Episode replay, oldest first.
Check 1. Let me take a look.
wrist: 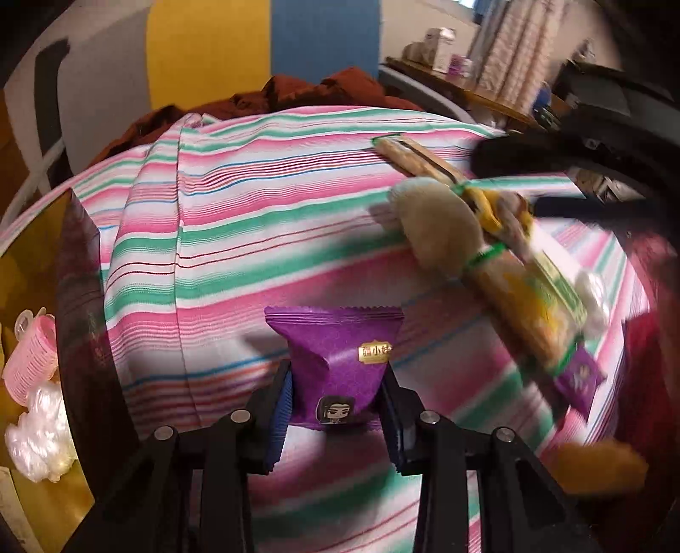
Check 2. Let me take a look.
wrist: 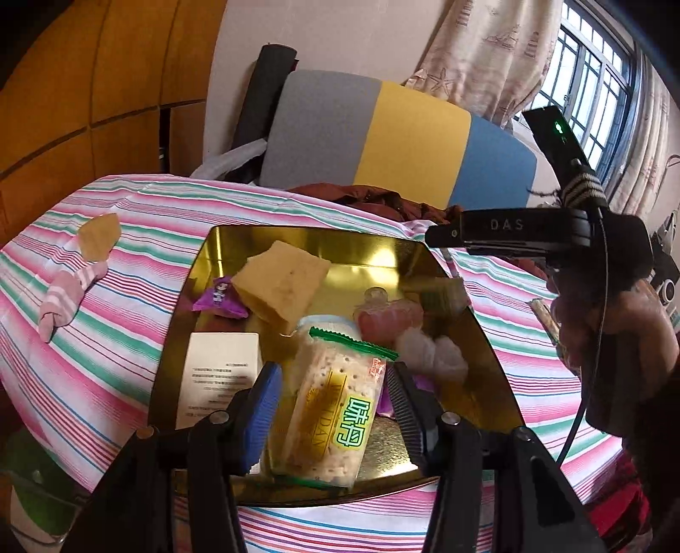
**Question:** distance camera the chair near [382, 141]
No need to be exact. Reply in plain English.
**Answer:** The chair near [382, 141] is at a depth of 80 cm.

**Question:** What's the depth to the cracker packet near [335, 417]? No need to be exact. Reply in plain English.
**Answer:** The cracker packet near [335, 417] appears at a camera distance of 14 cm.

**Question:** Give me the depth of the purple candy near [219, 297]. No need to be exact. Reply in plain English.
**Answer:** The camera is separated from the purple candy near [219, 297] by 22 cm.

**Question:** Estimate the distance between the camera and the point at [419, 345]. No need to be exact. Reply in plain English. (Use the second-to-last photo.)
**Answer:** From where the picture was taken, the point at [419, 345] is about 14 cm away.

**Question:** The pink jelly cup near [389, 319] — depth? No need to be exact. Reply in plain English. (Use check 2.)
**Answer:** The distance from the camera to the pink jelly cup near [389, 319] is 24 cm.

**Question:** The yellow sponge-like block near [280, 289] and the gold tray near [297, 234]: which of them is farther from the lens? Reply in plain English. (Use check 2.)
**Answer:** Checking the yellow sponge-like block near [280, 289] against the gold tray near [297, 234], the farther from the camera turns out to be the gold tray.

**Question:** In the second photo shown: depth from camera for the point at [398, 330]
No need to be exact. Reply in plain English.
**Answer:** Relative to the camera, the point at [398, 330] sits at a depth of 23 cm.

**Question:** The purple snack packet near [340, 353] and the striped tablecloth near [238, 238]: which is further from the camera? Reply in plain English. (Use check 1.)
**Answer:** Between the purple snack packet near [340, 353] and the striped tablecloth near [238, 238], the object deeper in the scene is the striped tablecloth.

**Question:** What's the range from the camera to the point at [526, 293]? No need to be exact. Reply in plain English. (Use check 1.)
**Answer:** The depth of the point at [526, 293] is 15 cm.

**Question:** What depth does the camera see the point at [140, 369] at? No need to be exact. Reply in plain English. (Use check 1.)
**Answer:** Seen from the camera, the point at [140, 369] lies at a depth of 10 cm.

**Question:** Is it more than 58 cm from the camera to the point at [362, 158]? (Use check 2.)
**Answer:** yes

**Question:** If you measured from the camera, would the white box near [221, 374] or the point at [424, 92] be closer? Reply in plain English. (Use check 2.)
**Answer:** Measured from the camera, the closer of the white box near [221, 374] and the point at [424, 92] is the white box near [221, 374].

